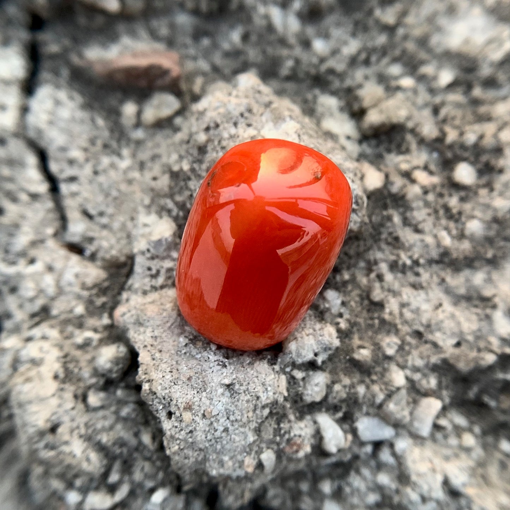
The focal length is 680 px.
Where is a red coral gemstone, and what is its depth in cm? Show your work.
Location: (261, 241)
Edges: (215, 341), (305, 147)
Span in pixels = √((305 - 215)² + (341 - 147)²) = 214 px
Real span ≈ 1.3 cm
Depth = focal length × real span / span in pixels = 680 × 1.3 / 214 = 4.1 cm
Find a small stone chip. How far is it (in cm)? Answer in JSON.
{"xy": [425, 415], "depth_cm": 4.6}
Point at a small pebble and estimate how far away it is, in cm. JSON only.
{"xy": [159, 108], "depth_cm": 5.1}
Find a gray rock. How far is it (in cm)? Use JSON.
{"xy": [311, 341], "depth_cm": 4.5}
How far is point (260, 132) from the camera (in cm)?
4.7
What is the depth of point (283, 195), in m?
0.039
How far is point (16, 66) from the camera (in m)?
0.050
